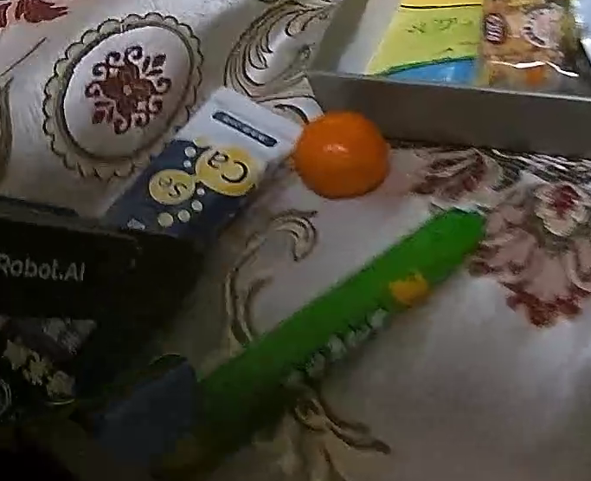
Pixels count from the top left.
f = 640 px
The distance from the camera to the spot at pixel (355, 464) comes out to 16.1 centimeters.
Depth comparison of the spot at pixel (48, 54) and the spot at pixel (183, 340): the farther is the spot at pixel (48, 54).
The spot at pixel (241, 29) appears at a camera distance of 30.7 centimeters.
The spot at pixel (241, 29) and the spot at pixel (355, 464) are 22.1 centimeters apart.
